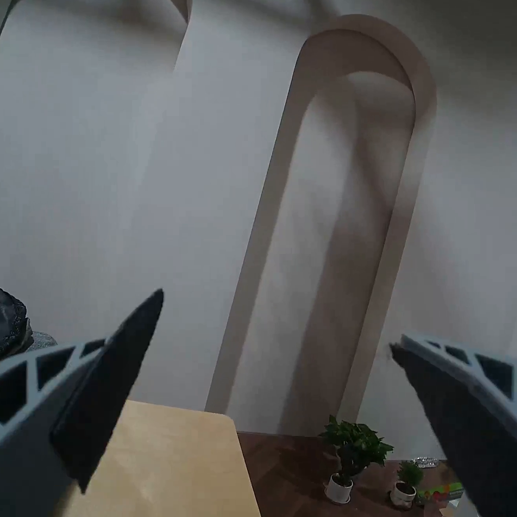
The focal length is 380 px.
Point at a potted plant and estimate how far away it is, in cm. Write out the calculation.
Pixel: (410, 473)
Edges: (398, 507), (414, 461)
Apparent span = sqrt((414 - 398)^2 + (507 - 461)^2) = 49 px
True span: about 21.3 cm
Depth = focal length * true span / apparent span = 380 * 21.3 / 49 = 165.2 cm
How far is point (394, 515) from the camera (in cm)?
149.4
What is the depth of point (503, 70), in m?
2.022
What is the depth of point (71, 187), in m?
1.609
